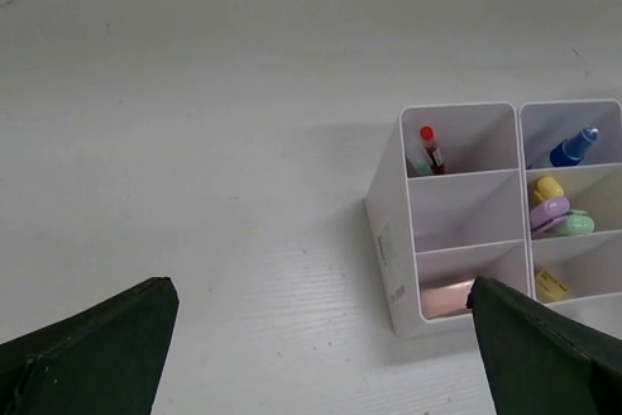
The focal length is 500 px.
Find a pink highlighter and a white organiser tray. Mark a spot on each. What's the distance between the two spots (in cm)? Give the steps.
Pink highlighter: pixel (550, 213), depth ≈ 36.6 cm
White organiser tray: pixel (455, 227), depth ≈ 46.3 cm
Difference across the image ≈ 4.9 cm
Depth difference = 46.3 - 36.6 = 9.7 cm
Straight-line distance = √(difference across the image² + depth difference²) = √(4.9² + 9.7²) = 10.9 cm
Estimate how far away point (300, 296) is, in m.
0.43
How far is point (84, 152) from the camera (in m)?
0.44
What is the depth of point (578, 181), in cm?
41.5
